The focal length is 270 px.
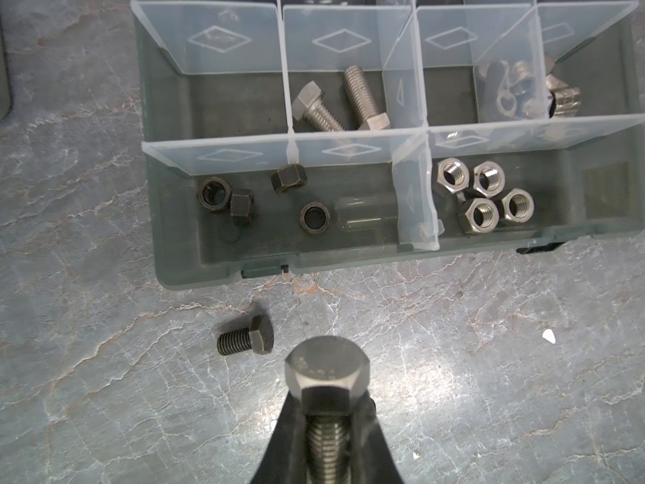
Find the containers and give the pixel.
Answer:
(350, 259)

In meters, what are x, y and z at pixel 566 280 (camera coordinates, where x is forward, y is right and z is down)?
(0.210, 0.191, 0.029)

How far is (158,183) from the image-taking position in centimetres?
14.6

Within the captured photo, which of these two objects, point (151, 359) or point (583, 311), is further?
point (583, 311)

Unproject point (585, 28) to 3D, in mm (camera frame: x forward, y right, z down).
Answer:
(171, 170, -130)

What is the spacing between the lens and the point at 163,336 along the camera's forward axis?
0.594ft

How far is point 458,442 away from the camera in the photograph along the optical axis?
20.0cm

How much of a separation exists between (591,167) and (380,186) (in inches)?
5.87

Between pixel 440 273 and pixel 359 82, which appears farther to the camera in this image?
pixel 440 273

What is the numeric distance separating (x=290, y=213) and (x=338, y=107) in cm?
7.8

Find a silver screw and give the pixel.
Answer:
(328,370)

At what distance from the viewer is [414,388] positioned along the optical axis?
19.7 centimetres

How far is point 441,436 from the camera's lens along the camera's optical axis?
199mm

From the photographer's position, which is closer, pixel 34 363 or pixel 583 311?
pixel 34 363

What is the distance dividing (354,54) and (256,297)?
16.4 centimetres

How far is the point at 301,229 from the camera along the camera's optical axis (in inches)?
7.33

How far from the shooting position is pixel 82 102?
17.8 cm

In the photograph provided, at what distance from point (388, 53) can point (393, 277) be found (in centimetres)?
13.9

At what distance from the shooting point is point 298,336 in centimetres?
18.9
